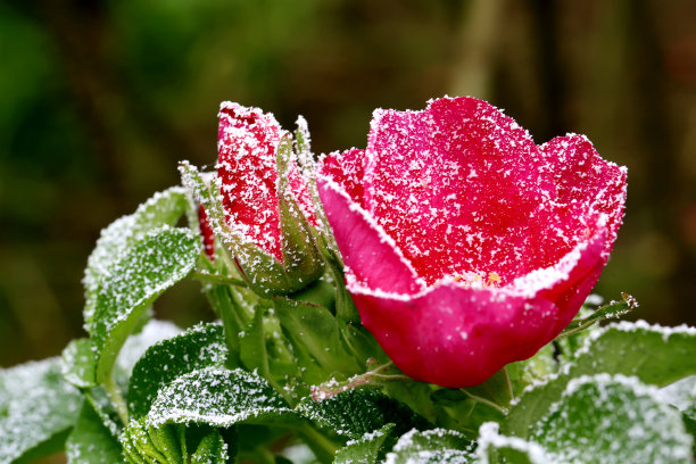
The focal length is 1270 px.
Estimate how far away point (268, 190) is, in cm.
23.9
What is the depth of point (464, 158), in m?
0.243
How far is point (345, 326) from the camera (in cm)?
23.7
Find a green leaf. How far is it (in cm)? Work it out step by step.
Pixel: (138, 289)
Edges: (97, 380), (180, 229)
Apparent size = √((180 - 97)² + (380 - 229)²) = 172 px
True size ≈ 3.5 cm
Depth = focal length · true size / apparent size = 1270 · 3.5 / 172 = 25.8 cm
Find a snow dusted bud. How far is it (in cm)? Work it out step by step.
Pixel: (264, 203)
Edges: (239, 105), (287, 291)
Apparent size = √((287 - 239)² + (291 - 105)²) = 192 px
True size ≈ 3.6 cm
Depth = focal length · true size / apparent size = 1270 · 3.6 / 192 = 23.8 cm
